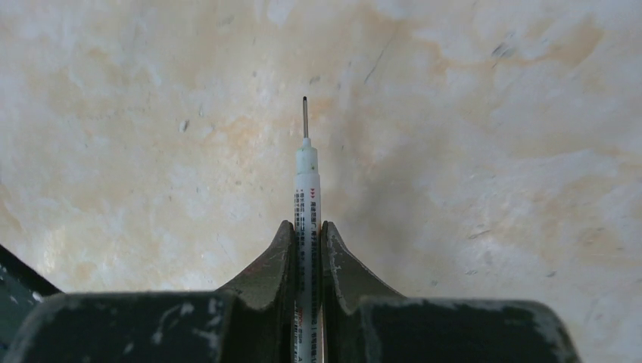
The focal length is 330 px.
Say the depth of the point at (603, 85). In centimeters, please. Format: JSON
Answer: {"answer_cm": 13.1}
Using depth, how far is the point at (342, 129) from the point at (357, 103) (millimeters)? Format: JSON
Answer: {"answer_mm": 15}
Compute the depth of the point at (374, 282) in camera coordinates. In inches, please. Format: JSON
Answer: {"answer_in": 3.2}
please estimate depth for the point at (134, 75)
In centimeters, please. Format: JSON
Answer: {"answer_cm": 20.1}
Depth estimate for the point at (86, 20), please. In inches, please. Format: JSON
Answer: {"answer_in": 8.2}
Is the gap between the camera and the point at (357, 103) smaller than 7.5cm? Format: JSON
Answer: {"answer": false}
